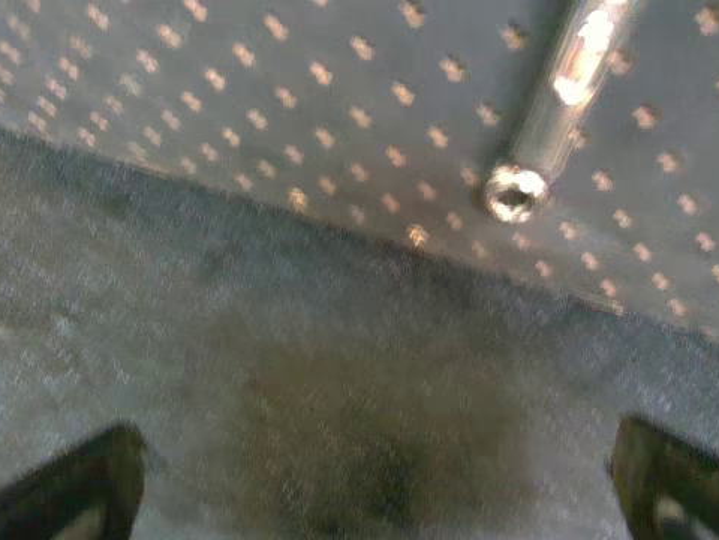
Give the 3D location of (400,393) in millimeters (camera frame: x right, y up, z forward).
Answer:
(16, -48, 188)

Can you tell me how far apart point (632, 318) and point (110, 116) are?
9.21 inches

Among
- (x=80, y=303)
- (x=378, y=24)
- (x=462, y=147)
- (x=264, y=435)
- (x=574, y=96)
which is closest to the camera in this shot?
(x=574, y=96)

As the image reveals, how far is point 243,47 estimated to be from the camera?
152 millimetres

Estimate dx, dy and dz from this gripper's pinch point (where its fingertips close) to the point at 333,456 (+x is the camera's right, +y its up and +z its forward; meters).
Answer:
(-0.011, -0.033, 0.083)

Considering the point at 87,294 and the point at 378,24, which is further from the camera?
the point at 87,294

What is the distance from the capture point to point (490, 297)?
7.96 inches

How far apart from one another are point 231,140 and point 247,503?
0.14m

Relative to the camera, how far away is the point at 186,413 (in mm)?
186

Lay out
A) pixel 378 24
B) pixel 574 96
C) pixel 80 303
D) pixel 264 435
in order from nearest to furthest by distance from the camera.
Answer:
pixel 574 96, pixel 378 24, pixel 264 435, pixel 80 303

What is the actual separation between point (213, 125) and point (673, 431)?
0.21 metres

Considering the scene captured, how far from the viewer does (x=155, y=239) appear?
0.22m

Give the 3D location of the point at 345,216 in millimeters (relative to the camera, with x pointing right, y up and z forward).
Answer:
(-6, 23, 209)

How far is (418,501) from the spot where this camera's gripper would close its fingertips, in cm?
9.2

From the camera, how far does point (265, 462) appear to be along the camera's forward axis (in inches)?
7.05

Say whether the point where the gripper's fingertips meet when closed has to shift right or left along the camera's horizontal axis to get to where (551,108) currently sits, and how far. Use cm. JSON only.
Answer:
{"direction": "right", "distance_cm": 4.6}

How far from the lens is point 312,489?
17.5 centimetres

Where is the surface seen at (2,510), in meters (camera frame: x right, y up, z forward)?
(-0.050, -0.033, 0.067)

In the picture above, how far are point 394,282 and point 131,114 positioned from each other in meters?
0.13

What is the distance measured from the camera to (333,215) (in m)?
0.21

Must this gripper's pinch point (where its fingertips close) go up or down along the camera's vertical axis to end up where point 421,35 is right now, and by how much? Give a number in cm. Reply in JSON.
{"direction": "up", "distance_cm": 9.8}

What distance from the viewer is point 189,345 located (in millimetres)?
196

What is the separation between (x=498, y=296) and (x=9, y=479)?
199mm

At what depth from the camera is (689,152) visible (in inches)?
5.11

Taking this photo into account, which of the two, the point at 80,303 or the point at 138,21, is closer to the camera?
the point at 138,21

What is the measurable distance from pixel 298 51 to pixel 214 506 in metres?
0.16

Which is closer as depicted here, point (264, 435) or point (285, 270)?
point (264, 435)
